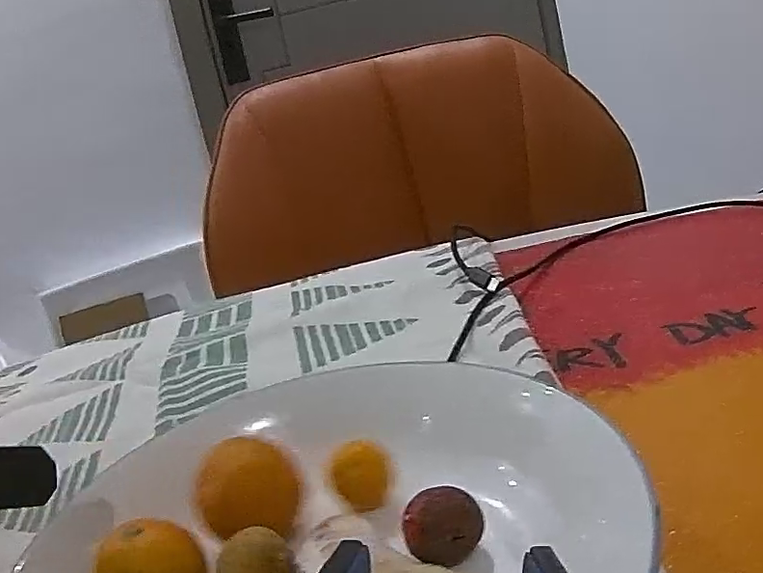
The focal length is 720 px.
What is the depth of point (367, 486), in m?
0.245
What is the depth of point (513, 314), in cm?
36.6
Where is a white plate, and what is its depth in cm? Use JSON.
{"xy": [518, 415], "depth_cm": 24.7}
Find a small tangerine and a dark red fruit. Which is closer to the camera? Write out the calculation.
Small tangerine: at (361, 475), depth ≈ 24.4 cm
Dark red fruit: at (442, 525), depth ≈ 21.6 cm
Compare the depths: 21.6 < 24.4
Closer: dark red fruit
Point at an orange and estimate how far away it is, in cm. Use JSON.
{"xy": [247, 485], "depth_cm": 23.0}
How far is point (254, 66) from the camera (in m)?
1.518
